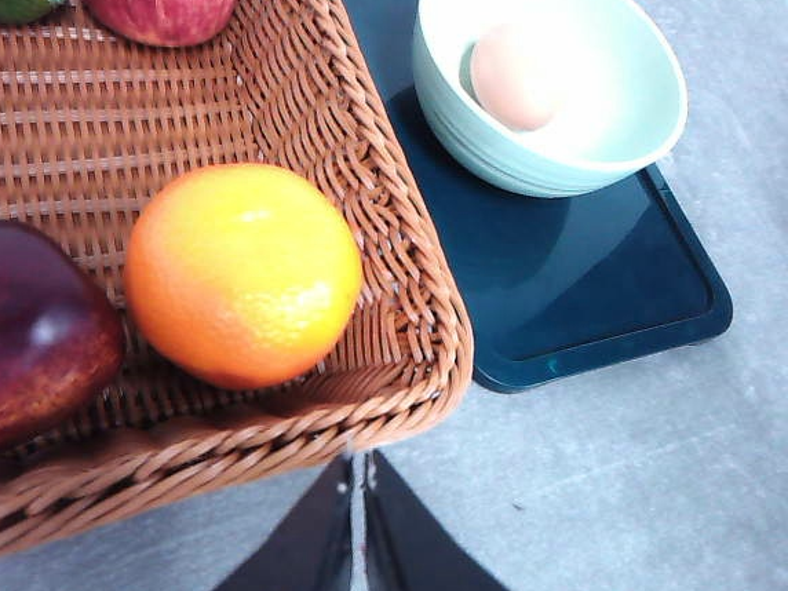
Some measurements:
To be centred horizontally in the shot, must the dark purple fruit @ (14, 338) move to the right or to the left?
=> right
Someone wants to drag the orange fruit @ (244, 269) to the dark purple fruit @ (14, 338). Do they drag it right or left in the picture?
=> left
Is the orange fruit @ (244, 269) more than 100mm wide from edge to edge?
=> no
